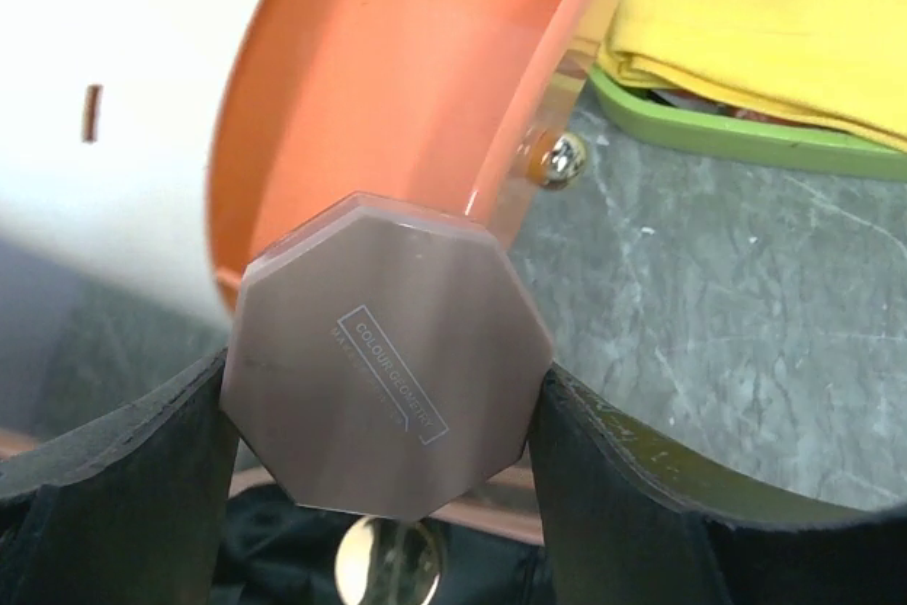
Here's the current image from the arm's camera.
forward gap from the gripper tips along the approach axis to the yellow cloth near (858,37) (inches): 9.6
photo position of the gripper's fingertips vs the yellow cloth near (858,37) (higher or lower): lower
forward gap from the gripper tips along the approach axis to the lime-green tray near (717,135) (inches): 9.1
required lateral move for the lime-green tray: right
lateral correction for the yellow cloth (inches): 9.7 to the right
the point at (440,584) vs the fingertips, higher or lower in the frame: lower
